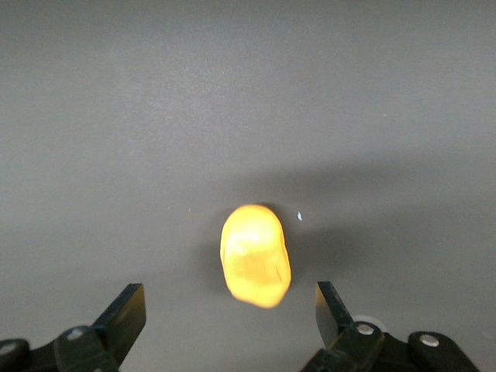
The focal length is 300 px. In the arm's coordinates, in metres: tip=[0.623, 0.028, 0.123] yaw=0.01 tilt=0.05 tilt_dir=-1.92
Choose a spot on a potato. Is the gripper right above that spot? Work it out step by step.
Potato: pixel (254, 255)
Spot straight below the gripper: (240, 249)
Error right in the image ≈ 0.012 m
Error up in the image ≈ -0.005 m
Image right, in the arm's axes = (cos(yaw), sin(yaw)) = (cos(0.01), sin(0.01)) = (1.000, 0.010)
Image up, in the arm's axes = (-sin(yaw), cos(yaw)) = (-0.010, 1.000)
Move = error right × image right + error up × image up = 0.012 × (1.000, 0.010) + (-0.005) × (-0.010, 1.000) = (0.012, -0.005) m
Target = tip + move = (0.623, 0.028) + (0.012, -0.005) = (0.635, 0.023) m
Distance to move = √(0.012² + (-0.005)²) = 0.013 m
Lined up (within 0.02 m)? 0.013 < 0.02, so yes
